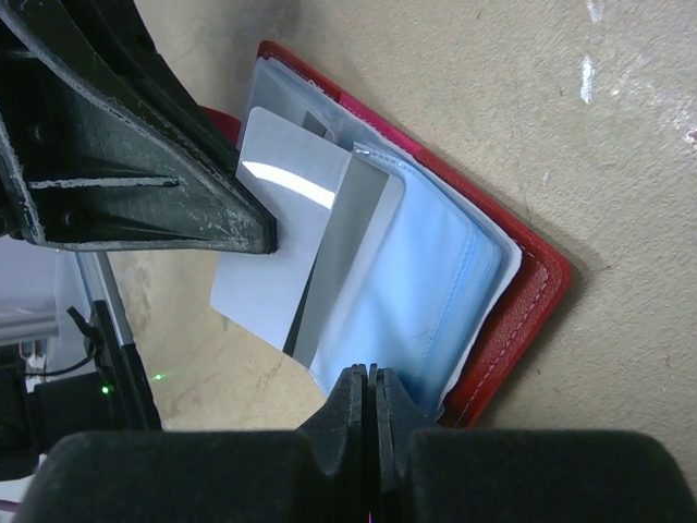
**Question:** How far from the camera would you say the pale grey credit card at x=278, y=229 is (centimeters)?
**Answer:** Close to 16.3 cm.

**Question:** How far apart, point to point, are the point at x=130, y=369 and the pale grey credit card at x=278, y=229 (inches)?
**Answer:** Roughly 13.4 in in a straight line.

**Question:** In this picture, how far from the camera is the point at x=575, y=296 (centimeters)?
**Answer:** 10.7 cm from the camera.

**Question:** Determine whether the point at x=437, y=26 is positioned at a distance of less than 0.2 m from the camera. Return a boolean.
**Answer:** true

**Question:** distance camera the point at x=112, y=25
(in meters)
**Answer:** 0.160 m or so.

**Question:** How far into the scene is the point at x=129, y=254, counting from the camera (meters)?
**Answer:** The camera is 0.416 m from the point at x=129, y=254.

